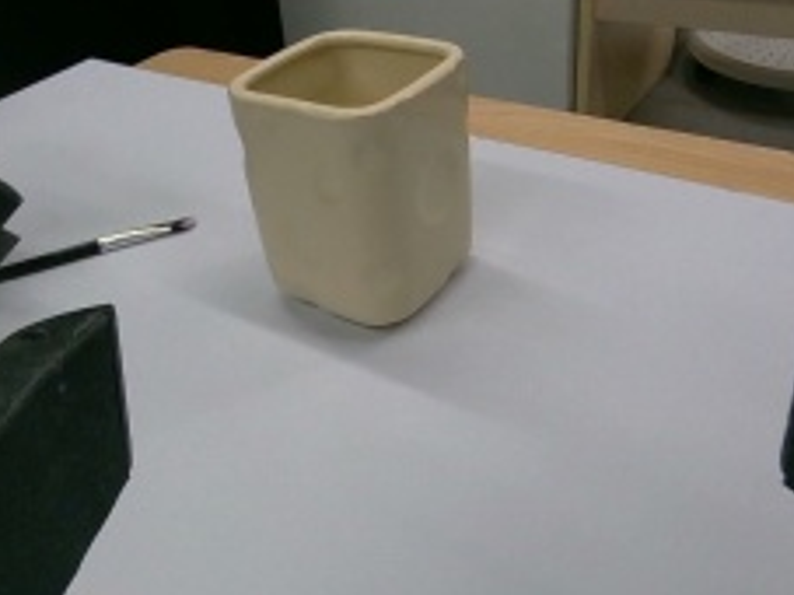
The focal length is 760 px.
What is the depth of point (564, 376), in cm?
31.0
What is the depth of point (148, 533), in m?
0.27
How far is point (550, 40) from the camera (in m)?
1.54
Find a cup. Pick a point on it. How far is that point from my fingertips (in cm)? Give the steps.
Where the fingertips would meet: pixel (446, 334), depth ≈ 11.2 cm
Cup: pixel (313, 127), depth ≈ 28.5 cm
Forward = object depth - fingertip depth = 28.5 - 11.2 = 17.3 cm
Right of the fingertips ≈ -3.6 cm
Down from the fingertips ≈ -6.7 cm
Total distance = sqrt(forward^2 + right^2 + down^2) = sqrt(17.3^2 + (-3.6)^2 + (-6.7)^2) = 18.9 cm
